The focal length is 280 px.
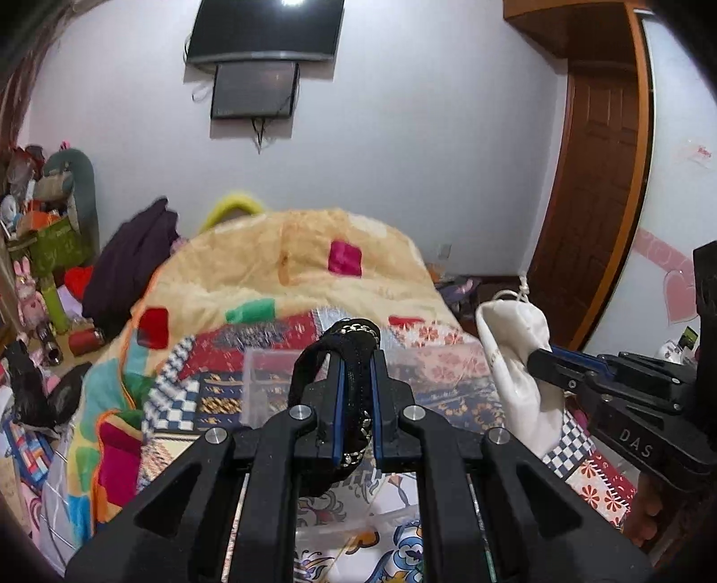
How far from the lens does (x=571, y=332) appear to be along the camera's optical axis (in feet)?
4.956

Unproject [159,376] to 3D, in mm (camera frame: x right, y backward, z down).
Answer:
(-274, -291, 119)

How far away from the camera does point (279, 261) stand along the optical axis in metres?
0.600

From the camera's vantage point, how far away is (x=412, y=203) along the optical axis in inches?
60.67

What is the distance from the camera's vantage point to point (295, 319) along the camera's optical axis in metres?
0.422

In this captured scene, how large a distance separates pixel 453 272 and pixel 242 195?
1.471m

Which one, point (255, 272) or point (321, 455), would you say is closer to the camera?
point (321, 455)

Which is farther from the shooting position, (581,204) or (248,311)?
(581,204)

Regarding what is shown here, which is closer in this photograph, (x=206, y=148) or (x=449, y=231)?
(x=206, y=148)

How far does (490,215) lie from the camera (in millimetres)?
1730

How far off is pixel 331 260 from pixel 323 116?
957 mm

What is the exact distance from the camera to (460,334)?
534 mm

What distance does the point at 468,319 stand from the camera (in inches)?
59.27

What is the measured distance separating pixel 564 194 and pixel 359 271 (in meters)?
1.889

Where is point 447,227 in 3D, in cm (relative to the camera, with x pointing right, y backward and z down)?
(57.2, -168.8, -40.6)

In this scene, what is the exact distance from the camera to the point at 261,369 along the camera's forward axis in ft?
0.770

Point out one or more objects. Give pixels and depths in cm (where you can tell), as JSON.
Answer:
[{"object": "clear plastic box", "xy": [264, 385]}, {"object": "white bag", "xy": [515, 358], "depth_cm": 15.8}, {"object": "beige fleece blanket", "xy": [287, 264], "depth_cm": 60.2}, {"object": "wooden door", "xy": [596, 188]}]

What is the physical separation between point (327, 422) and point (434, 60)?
1.733 meters
